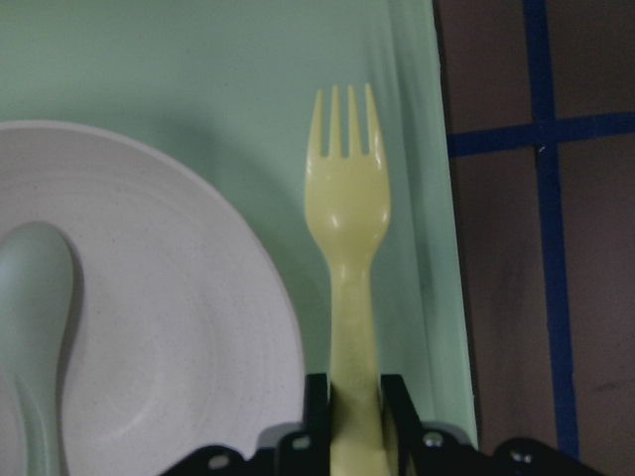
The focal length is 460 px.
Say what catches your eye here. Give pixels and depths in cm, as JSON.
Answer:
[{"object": "plate", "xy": [179, 327], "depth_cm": 20.2}, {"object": "fork", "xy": [347, 198], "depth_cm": 16.2}]

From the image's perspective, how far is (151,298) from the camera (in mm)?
200

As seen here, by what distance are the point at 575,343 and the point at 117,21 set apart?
244 millimetres

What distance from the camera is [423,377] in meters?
0.21

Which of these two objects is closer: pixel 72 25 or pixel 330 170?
pixel 330 170

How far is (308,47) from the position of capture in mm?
194

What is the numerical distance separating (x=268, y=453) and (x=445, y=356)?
4.40 inches

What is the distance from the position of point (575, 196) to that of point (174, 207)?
0.17 metres

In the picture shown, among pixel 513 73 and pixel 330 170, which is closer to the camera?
pixel 330 170

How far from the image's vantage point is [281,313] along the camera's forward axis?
0.608ft

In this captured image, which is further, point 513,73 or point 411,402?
point 513,73

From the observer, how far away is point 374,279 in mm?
202

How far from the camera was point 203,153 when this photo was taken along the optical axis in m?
0.20

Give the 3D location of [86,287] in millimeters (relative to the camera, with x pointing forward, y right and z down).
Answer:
(199, -100, 21)

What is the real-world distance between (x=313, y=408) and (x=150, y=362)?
0.10 metres

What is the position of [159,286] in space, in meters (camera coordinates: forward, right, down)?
(0.200, -0.069, 0.020)

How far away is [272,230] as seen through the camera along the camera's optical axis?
0.20 m

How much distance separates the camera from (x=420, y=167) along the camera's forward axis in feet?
0.65
